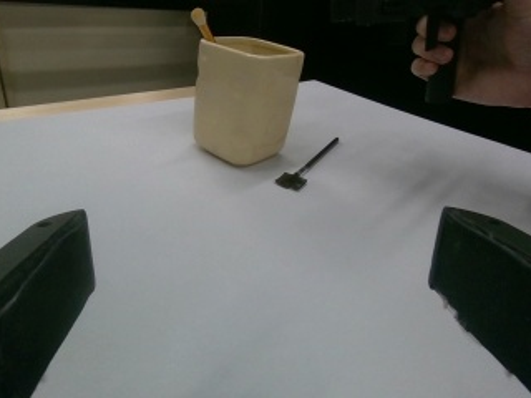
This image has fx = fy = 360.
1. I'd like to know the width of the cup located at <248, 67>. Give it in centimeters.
Approx. 9.7 cm.
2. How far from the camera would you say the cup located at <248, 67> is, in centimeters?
Approx. 31.1 cm.
